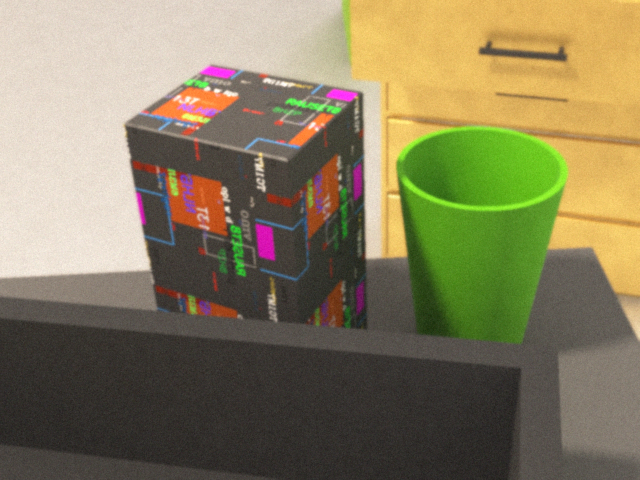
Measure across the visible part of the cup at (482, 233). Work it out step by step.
Actual size ≈ 6.2 cm
Endpoints: (403, 226), (549, 239)
Size in the image = √((549 - 403)² + (239 - 226)²) = 147 px
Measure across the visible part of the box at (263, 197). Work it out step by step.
Actual size ≈ 9.5 cm
Endpoints: (137, 199), (364, 196)
Size in the image = √((364 - 137)² + (199 - 196)²) = 227 px
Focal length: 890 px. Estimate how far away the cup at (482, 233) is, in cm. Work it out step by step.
Distance from the camera = focal length × actual size / size in the image = 890 × 6.2 / 147 = 37.5 cm
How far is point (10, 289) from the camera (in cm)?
47.7
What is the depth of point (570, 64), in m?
1.28
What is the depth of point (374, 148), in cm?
229.7
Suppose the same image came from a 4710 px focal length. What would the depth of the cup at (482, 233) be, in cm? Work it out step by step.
Distance from the camera = focal length × actual size / size in the image = 4710 × 6.2 / 147 = 198.7 cm
